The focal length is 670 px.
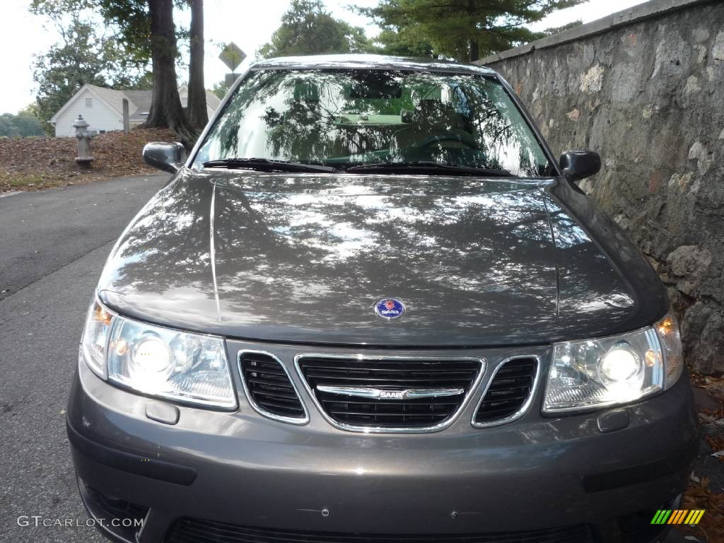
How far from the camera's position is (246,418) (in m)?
1.62

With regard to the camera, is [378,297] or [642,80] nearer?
[378,297]

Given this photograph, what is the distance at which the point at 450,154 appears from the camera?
297cm

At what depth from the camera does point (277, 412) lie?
163 centimetres

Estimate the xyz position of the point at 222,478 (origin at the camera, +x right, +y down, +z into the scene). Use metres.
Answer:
(-0.33, 0.49, 1.58)

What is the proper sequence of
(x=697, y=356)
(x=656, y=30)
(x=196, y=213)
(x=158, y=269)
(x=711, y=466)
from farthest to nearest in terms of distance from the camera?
(x=656, y=30)
(x=697, y=356)
(x=711, y=466)
(x=196, y=213)
(x=158, y=269)

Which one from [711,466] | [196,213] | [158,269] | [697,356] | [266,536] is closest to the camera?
[266,536]

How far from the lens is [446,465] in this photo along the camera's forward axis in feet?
5.07

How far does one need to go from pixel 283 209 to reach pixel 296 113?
0.99 m

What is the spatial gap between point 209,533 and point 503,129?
226 centimetres

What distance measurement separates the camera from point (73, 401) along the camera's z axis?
1.82 metres

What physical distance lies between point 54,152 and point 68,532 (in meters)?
14.0

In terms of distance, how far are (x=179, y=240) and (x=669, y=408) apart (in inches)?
58.7

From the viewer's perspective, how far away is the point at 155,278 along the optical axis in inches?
73.8

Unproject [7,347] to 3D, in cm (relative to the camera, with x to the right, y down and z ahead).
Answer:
(-204, 44, 386)

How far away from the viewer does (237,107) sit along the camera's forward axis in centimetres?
324

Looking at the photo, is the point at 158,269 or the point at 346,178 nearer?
the point at 158,269

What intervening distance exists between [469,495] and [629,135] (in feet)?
12.2

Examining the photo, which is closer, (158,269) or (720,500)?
(158,269)

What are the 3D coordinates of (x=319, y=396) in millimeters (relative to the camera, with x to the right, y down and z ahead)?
(-104, 304, 1623)

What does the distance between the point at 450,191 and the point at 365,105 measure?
923 millimetres

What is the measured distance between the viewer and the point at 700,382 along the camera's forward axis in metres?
3.44

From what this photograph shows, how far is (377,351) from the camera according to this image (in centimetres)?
162
